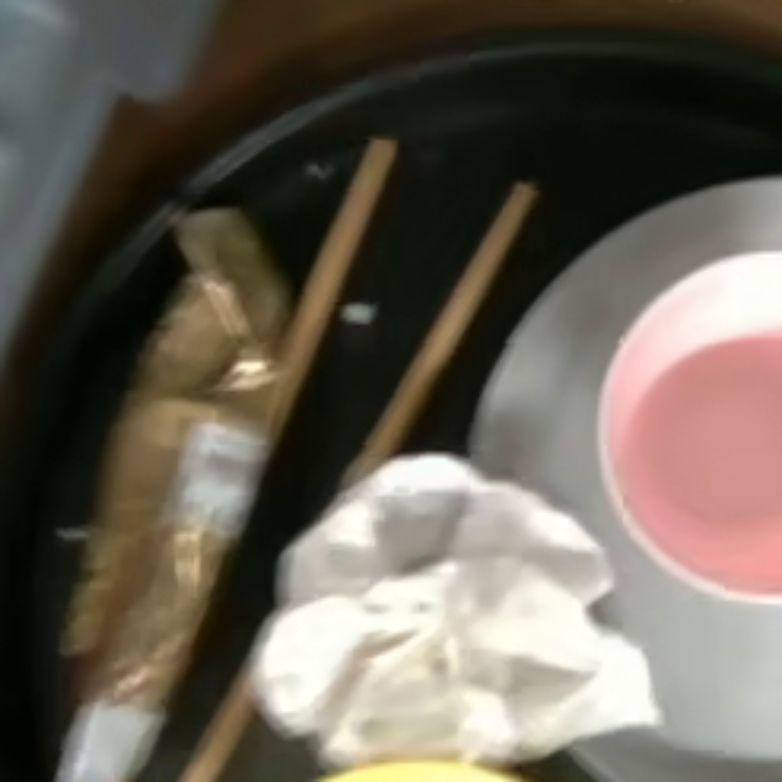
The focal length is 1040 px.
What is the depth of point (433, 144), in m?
0.321
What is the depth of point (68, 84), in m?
0.286
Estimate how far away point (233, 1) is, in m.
0.333
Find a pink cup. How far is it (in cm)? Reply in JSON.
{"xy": [780, 408], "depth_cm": 29.0}
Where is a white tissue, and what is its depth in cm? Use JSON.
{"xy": [440, 653], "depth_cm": 26.5}
